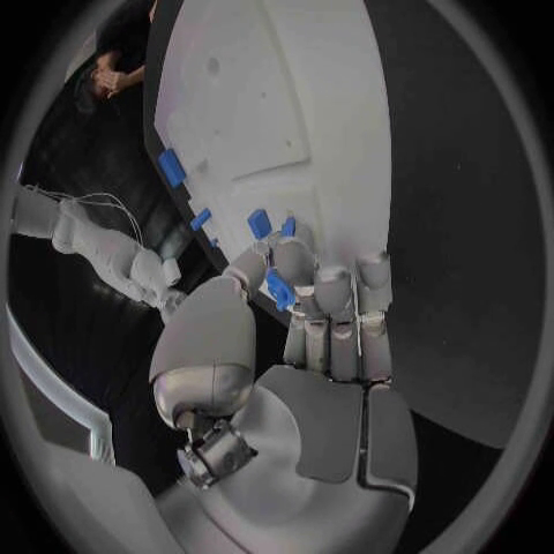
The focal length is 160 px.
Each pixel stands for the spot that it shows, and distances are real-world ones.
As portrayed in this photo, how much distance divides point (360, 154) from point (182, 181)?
0.395 metres

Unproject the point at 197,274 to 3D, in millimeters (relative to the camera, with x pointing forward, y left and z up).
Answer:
(1251, 705, 27)

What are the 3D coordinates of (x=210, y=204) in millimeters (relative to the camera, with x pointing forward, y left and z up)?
(237, 115, 98)

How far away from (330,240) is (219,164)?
0.458 feet

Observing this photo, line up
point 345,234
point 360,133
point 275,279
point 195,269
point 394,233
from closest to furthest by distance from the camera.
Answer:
point 360,133
point 394,233
point 345,234
point 275,279
point 195,269

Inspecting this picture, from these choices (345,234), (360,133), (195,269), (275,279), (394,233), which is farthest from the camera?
(195,269)

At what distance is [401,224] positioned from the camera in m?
0.080

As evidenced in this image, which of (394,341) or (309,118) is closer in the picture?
(309,118)

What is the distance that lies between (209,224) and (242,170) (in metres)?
0.188

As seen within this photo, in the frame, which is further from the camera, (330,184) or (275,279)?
(275,279)

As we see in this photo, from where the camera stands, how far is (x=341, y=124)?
0.222ft

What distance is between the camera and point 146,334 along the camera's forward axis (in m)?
1.047

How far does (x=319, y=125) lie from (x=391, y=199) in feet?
0.185

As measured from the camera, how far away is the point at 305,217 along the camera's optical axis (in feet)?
0.396

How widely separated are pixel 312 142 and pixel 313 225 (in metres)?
0.051

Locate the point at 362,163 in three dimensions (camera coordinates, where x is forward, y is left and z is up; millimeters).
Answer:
(74, -48, 53)

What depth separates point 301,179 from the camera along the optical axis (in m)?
0.108

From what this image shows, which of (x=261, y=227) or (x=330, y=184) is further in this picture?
(x=261, y=227)

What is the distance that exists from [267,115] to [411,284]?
0.143 metres

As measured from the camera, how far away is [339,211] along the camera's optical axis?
0.345ft

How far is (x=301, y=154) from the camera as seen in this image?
0.287 feet

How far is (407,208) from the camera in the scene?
0.071 m

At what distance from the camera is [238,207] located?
0.184m
